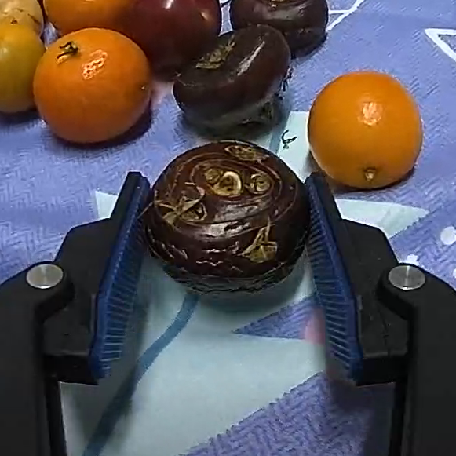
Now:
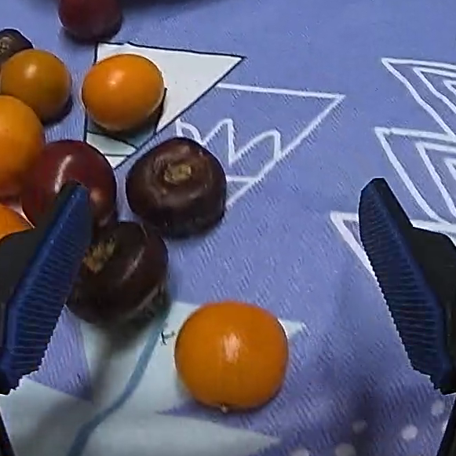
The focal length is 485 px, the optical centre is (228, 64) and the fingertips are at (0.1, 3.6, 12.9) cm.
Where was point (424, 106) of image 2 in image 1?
out of view
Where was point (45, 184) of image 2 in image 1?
[153, 7]
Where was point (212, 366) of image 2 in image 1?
[354, 123]
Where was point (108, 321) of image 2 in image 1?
[229, 121]
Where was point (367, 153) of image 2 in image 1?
out of view
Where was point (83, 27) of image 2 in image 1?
out of view
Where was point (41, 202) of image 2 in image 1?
[151, 23]
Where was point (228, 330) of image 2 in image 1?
[363, 95]
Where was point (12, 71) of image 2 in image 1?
out of view
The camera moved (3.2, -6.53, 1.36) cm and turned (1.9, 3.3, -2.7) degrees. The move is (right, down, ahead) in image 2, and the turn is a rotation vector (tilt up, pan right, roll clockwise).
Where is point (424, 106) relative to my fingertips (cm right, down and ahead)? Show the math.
Match in image 1: out of view, so can't triangulate
Depth ≈ 23.0 cm
Right of the camera ≈ 9.9 cm
Down from the camera ≈ 2.1 cm
Offset = (right, down, depth) - fingertips = (9.9, 2.1, 23.0) - (0.1, 3.6, 12.9) = (9.8, -1.5, 10.1) cm
Would closing now pinch that exact spot? no
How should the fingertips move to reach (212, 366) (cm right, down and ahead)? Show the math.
Match in image 1: (354, 123)
Lens distortion: too large to triangulate
Depth ≈ 12.1 cm
Right of the camera ≈ -0.5 cm
Down from the camera ≈ 8.8 cm
Offset = (right, down, depth) - fingertips = (-0.5, 8.8, 12.1) - (0.1, 3.6, 12.9) = (-0.6, 5.2, -0.8) cm
Would closing now pinch that exact spot? no
